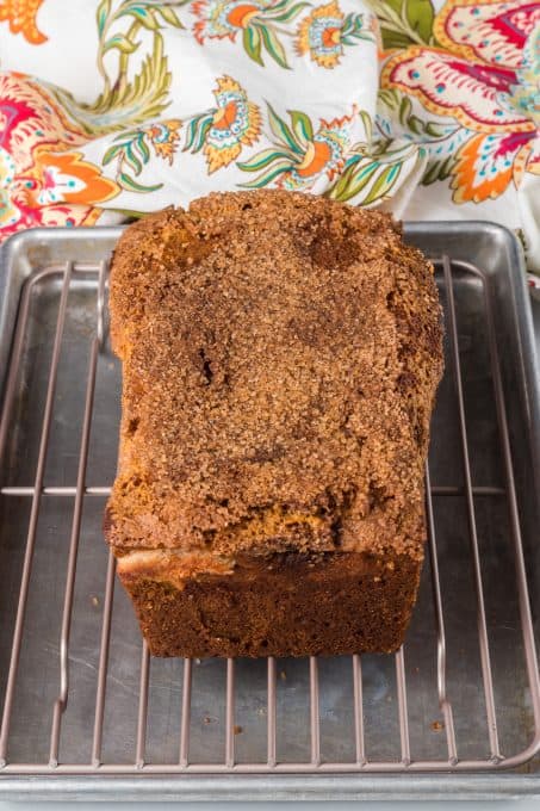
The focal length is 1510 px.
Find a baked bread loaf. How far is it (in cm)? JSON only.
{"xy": [273, 423], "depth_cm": 57.7}
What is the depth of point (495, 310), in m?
0.727
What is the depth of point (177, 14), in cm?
77.7
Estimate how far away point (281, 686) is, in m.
0.640
